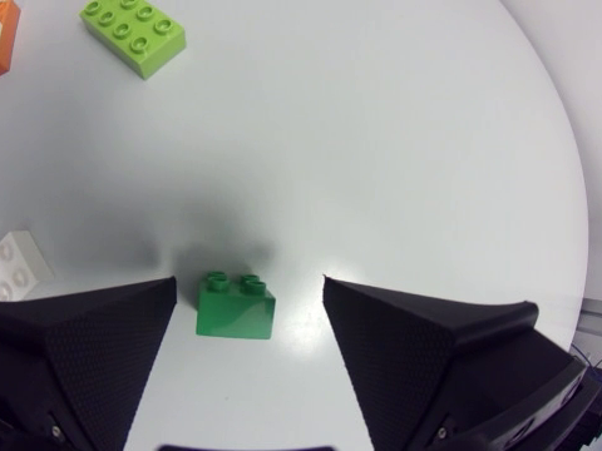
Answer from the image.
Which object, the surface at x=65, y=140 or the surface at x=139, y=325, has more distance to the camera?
the surface at x=65, y=140
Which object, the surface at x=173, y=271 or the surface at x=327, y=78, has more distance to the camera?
the surface at x=327, y=78
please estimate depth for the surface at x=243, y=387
5.6 inches
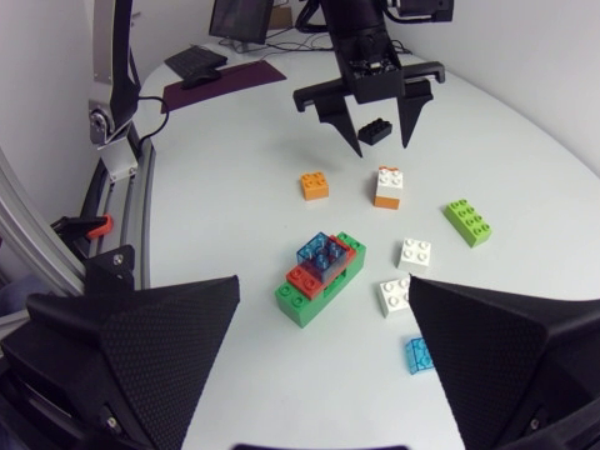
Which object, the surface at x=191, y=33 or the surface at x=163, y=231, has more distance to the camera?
the surface at x=191, y=33
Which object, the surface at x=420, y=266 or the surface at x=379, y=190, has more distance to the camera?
the surface at x=379, y=190
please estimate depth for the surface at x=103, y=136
13.3 inches
